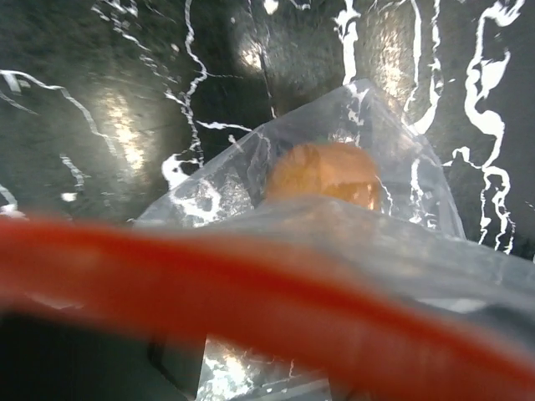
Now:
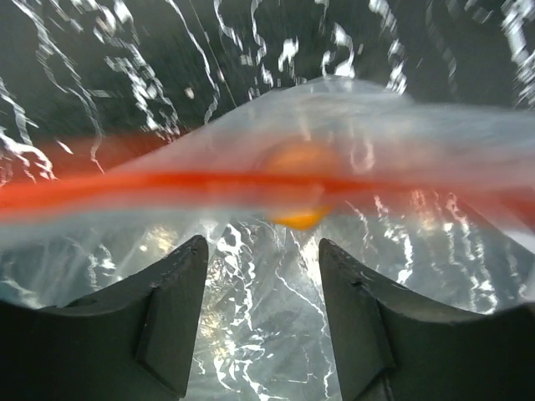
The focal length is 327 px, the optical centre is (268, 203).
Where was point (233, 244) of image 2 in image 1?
[207, 208]
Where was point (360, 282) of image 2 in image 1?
on the gripper
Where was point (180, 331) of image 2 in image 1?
on the gripper
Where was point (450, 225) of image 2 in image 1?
[489, 220]
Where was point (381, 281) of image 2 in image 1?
on the gripper
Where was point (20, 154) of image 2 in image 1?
out of view
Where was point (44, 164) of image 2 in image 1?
out of view
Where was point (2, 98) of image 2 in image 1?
out of view
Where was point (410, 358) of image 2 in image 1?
on the gripper
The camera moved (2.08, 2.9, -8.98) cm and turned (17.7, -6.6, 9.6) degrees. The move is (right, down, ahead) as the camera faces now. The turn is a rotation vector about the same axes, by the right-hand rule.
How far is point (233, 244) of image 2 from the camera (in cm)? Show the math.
In image 1: (207, 208)
Lens distortion: small
With the camera's turn undone = (207, 208) rotated by (-17.7, 6.6, -9.6) degrees = (254, 319)
Parallax in y = 319 - 244 = 75 px
Pixels from centre = 319 - 203 = 116 px
Depth = (focal length * move down - pixels from centre * move ahead) / parallax = (327 * 2.9 - 116 * (-8.98)) / 75 = (948.3 - (-1041.68)) / 75 = 1989.98 / 75 = 26.5 cm
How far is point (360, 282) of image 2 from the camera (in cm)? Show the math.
In image 1: it moves with the camera, so can't triangulate
Depth: about 9.3 cm
